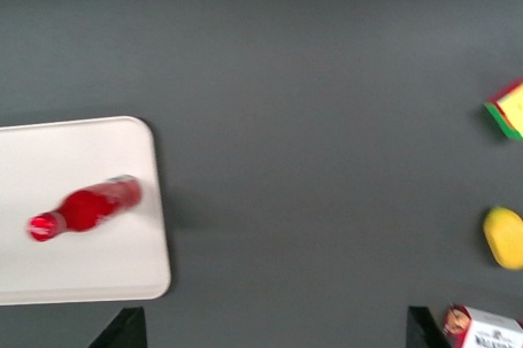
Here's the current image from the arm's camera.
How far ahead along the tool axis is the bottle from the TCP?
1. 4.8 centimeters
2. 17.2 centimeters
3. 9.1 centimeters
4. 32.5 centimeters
4
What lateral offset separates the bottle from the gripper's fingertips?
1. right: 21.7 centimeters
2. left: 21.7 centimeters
2
